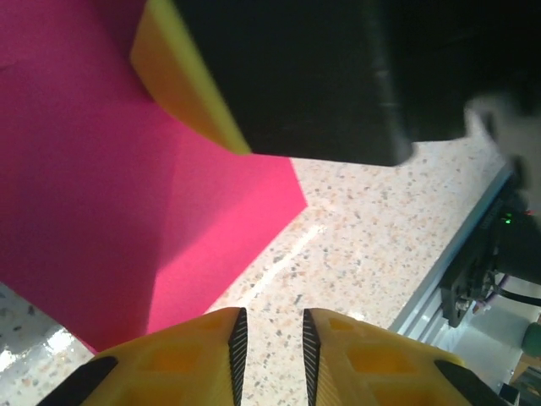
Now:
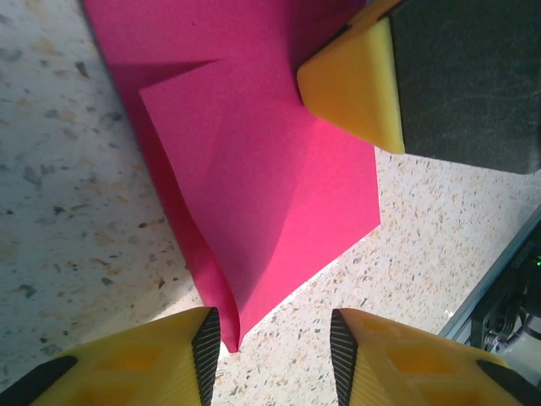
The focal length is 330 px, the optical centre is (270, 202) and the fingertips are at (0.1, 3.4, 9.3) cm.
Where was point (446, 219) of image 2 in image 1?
[392, 194]
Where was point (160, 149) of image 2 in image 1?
out of view
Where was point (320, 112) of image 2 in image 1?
[169, 110]
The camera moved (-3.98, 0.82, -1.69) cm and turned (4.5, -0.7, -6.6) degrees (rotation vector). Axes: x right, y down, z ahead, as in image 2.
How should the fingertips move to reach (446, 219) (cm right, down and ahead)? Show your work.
Same point in image 1: (392, 194)
Lens distortion: small
Without the rotation = (392, 194) rotated by (-4.5, 0.7, 6.6) degrees = (396, 234)
Disparity in x = 396 − 446 = -50 px
Pixels from centre = 396 − 270 = 126 px
Depth = (focal length × move right − pixels from centre × move ahead) ÷ disparity = (330 × (-3.98) − 126 × (-1.69)) ÷ (-50) = (-1313.4 − (-212.94)) ÷ (-50) = -1100.46 ÷ (-50) = 22.0 cm
Right of the camera ≈ 11.9 cm
Down from the camera ≈ 1.1 cm
From the fingertips = (right, down, depth) − fingertips = (11.9, 1.1, 22.0) − (0.1, 3.4, 9.3) = (11.8, -2.3, 12.7) cm
If I closed now, would that point be between the fingertips? no
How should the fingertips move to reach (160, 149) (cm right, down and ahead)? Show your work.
Same point in image 1: out of view, so can't triangulate
Estimated depth ≈ 8.8 cm
Right of the camera = (x − centre x) × depth ÷ focal length = (160 − 270) × 8.8 ÷ 330 = -2.9 cm
Down from the camera = (y − centre y) × depth ÷ focal length = (149 − 202) × 8.8 ÷ 330 = -1.4 cm
From the fingertips = (right, down, depth) − fingertips = (-2.9, -1.4, 8.8) − (0.1, 3.4, 9.3) = (-3.0, -4.8, -0.5) cm
If I closed now, would that point be between the fingertips? no
